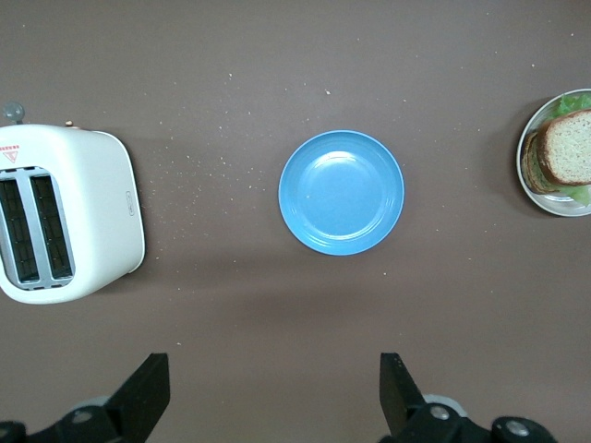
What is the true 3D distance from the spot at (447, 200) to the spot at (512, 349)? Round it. Roughly 30 centimeters.
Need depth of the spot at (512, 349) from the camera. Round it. Roughly 63 centimeters.
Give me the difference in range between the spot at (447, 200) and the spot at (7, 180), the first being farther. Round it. Roughly 17 centimeters.
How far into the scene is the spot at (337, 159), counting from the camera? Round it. Roughly 57 centimeters.
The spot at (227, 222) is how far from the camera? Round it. Roughly 60 centimeters.
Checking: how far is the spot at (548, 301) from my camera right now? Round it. Roughly 62 centimeters.
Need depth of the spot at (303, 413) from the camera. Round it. Roughly 65 centimeters.
